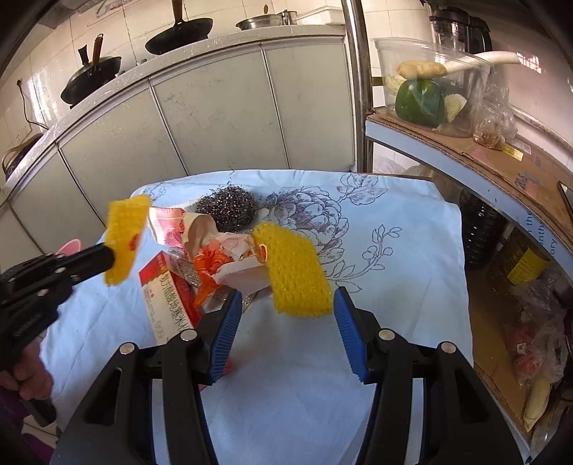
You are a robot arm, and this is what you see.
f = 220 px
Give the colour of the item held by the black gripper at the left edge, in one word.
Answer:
Yellow
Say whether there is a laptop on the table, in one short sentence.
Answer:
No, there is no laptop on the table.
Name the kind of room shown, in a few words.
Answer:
A kitchen
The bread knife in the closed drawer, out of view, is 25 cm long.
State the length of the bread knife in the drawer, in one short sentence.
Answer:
The bread knife is 25 cm long.
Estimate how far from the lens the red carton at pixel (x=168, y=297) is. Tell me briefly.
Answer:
Maybe 6.4 inches.
